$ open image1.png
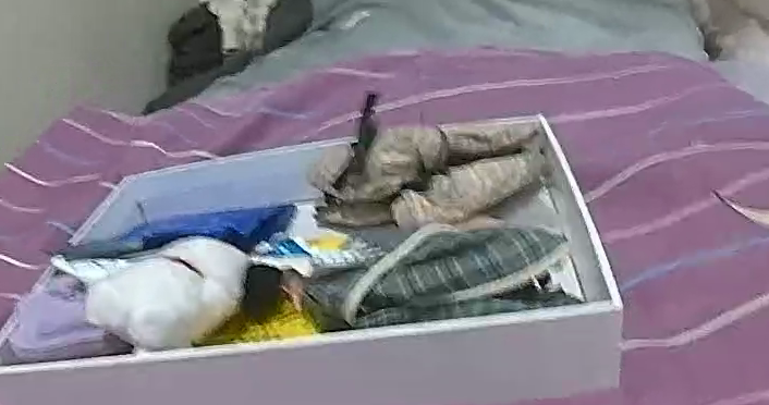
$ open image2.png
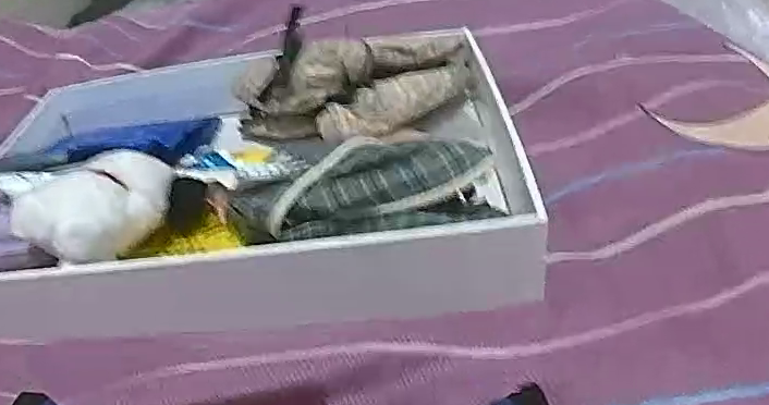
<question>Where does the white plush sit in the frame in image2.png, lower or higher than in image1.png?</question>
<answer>higher</answer>
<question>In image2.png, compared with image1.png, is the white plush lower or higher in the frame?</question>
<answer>higher</answer>
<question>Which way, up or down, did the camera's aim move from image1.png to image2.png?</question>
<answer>down</answer>
